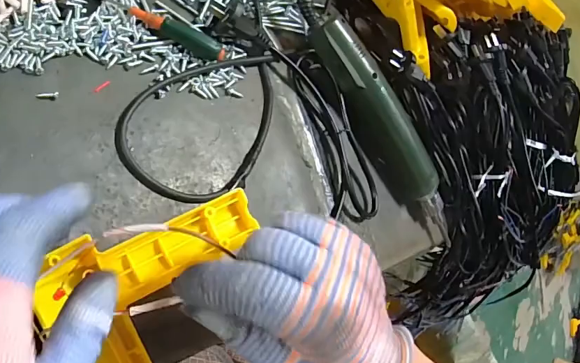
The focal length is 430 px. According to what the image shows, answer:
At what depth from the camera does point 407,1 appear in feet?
1.254

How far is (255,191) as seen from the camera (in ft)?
1.053

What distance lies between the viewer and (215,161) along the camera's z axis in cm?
30.5

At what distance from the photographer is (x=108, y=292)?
16.2 cm

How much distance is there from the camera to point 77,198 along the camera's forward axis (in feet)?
0.506

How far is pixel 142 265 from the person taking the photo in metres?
0.238

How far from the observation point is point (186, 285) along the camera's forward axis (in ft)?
0.625

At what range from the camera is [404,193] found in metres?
0.424

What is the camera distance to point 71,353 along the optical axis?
0.454 ft
